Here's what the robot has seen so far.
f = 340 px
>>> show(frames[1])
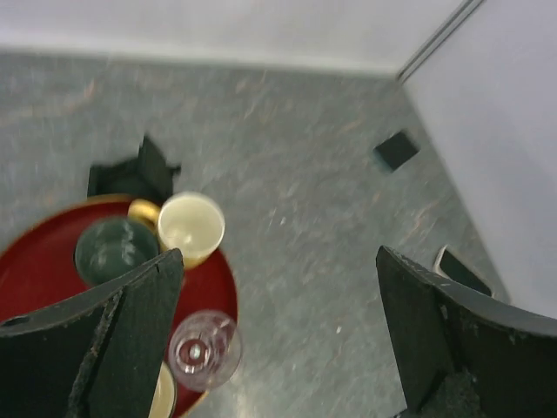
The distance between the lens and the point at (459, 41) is 0.83 metres.
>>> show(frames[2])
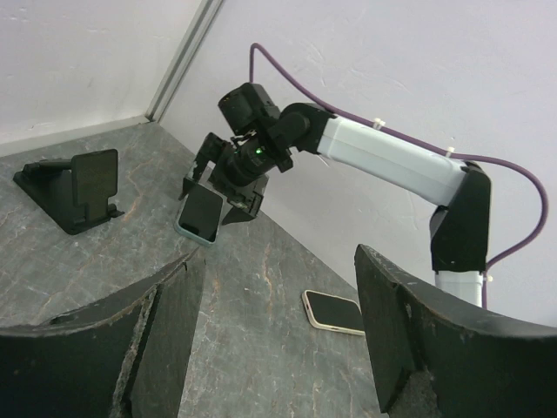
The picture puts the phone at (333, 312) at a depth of 0.65 metres.
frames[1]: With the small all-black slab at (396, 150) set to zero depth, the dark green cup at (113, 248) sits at -0.36 metres.
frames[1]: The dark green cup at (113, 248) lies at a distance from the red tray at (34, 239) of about 0.10 metres.
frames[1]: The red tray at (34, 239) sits 0.43 metres from the camera.
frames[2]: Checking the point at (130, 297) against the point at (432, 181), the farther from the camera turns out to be the point at (432, 181).
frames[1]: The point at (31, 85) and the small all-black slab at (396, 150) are 0.71 metres apart.
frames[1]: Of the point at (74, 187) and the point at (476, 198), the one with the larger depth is the point at (476, 198).
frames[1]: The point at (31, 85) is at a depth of 0.52 metres.
